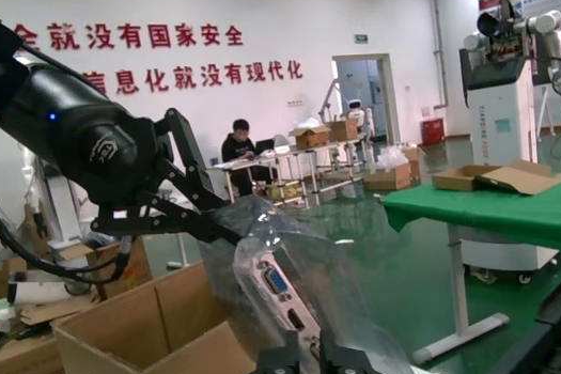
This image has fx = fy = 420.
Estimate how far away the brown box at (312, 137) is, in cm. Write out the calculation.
Actual size ~ 38.8 cm
Edge pixels: (296, 139), (329, 135)
Size in the image = sqrt((329 - 296)**2 + (139 - 135)**2) = 33 px
Depth = focal length * actual size / size in the image = 420 * 38.8 / 33 = 493.8 cm
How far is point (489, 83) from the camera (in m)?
2.266
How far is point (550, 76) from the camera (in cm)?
228.8
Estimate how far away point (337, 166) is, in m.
5.865
